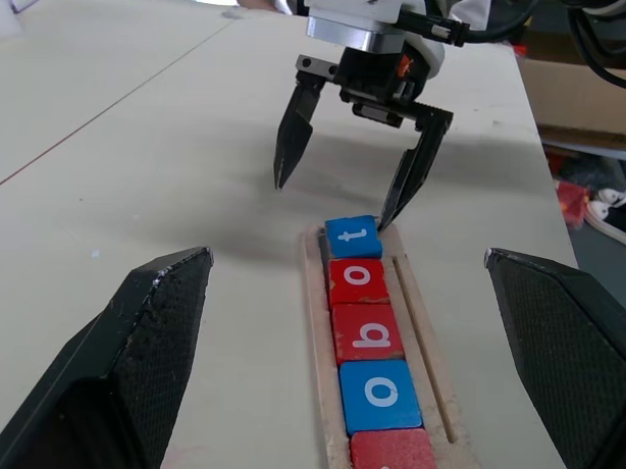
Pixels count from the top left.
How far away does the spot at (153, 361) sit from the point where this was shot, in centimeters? Depth: 6.8 centimeters.
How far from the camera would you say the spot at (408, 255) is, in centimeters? Roughly 24.6 centimeters from the viewpoint.
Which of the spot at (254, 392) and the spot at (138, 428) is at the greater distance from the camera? The spot at (254, 392), it's more distant.
